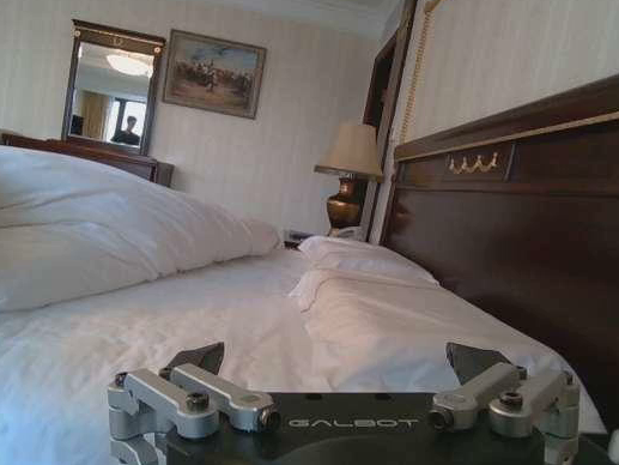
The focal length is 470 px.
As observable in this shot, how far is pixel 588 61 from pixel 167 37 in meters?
3.67

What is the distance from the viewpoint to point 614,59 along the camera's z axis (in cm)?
97.1

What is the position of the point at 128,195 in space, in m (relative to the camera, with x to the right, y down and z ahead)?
(-0.437, -0.089, 1.141)

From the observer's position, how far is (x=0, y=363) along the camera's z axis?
0.63 meters

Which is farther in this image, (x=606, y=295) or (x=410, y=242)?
(x=410, y=242)

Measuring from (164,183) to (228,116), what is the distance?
2.612 feet

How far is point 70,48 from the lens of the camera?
3944 mm

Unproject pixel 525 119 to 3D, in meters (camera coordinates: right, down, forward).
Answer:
(0.548, -0.288, 1.181)

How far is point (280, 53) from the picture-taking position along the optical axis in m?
4.07

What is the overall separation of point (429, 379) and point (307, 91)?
371.5cm

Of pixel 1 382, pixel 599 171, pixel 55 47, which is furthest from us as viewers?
pixel 55 47

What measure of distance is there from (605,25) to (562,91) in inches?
6.40

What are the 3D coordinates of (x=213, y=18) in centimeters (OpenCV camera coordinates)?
(-80.8, -181.5, 400.2)

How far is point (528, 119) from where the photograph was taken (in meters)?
1.17

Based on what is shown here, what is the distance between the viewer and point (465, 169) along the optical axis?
5.096 ft

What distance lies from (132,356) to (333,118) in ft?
12.06

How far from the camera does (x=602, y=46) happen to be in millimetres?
1021

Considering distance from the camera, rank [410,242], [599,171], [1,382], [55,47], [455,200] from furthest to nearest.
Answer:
[55,47] > [410,242] > [455,200] > [599,171] > [1,382]

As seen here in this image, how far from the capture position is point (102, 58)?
3939 mm

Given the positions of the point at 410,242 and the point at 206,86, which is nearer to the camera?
the point at 410,242

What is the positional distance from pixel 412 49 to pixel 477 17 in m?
1.01

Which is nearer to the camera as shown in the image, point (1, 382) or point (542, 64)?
point (1, 382)

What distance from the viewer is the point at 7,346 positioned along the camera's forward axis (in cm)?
67.4
